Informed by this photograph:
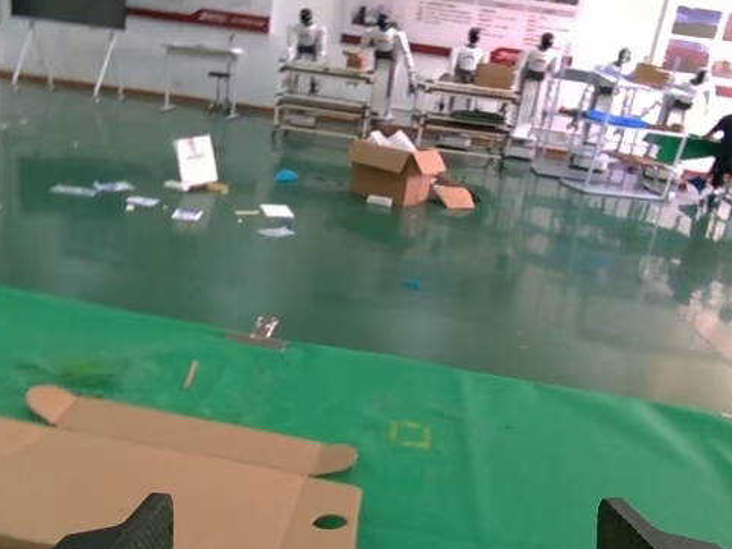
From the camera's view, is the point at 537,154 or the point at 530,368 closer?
the point at 530,368

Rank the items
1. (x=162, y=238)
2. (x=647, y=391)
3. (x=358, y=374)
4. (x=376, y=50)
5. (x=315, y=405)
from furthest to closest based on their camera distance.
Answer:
(x=376, y=50) → (x=162, y=238) → (x=647, y=391) → (x=358, y=374) → (x=315, y=405)

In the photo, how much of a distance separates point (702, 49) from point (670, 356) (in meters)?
4.593

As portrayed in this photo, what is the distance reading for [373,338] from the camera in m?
2.618

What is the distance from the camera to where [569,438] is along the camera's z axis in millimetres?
627

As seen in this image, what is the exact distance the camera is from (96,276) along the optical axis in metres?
2.766

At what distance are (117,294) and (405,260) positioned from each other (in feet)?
5.426

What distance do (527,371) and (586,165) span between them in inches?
179.19

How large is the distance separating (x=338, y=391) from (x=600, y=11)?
659.5 centimetres

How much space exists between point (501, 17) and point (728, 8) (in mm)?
2227

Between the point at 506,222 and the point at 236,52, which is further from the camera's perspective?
the point at 236,52

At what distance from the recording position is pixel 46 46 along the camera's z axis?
648.4 centimetres

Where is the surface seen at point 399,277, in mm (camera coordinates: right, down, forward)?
(183, 16, 3309)

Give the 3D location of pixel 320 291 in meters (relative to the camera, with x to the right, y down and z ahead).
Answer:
(-0.229, 0.083, 2.992)

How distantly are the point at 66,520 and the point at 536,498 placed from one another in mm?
377

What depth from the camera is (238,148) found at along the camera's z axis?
5542 millimetres

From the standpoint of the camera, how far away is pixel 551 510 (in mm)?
520

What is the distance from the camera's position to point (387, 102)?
6355 millimetres

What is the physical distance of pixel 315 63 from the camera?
20.871 feet

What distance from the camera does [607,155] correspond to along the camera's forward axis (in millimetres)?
6391

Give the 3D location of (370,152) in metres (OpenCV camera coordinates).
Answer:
(0.032, -0.883, 4.309)

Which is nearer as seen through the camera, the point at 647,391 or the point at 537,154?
the point at 647,391

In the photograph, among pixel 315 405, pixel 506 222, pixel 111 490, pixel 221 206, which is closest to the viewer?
pixel 111 490
